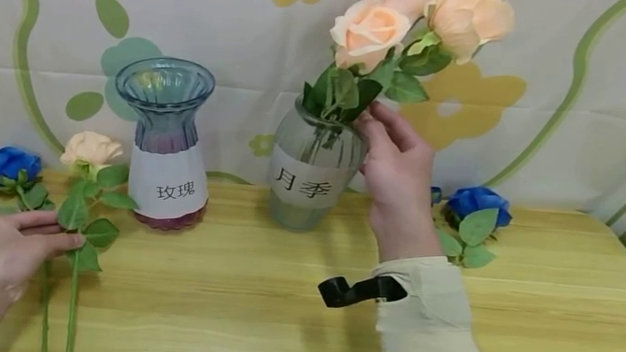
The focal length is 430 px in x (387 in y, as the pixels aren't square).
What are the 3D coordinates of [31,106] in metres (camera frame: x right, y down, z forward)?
(-0.366, -0.105, 0.512)

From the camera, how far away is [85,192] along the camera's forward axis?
47.4 centimetres

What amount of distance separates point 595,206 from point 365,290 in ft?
1.620

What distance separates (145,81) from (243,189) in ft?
0.794

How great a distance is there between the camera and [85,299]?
433 millimetres

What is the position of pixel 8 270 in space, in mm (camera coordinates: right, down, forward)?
(-267, 92, 330)

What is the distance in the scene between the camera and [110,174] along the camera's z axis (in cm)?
51.3

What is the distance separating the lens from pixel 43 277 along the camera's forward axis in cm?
43.4

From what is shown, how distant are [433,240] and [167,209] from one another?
286 mm

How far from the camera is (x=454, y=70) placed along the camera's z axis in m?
0.571

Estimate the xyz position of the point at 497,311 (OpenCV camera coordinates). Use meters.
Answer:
(0.207, 0.176, 0.563)

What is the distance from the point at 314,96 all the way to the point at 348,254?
22.9 centimetres

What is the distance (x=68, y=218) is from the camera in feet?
1.425

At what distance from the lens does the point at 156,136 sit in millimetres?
435

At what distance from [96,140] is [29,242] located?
20.2 centimetres

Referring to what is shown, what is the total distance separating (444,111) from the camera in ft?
1.985

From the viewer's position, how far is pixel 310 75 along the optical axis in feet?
1.758

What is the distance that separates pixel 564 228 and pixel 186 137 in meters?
0.563
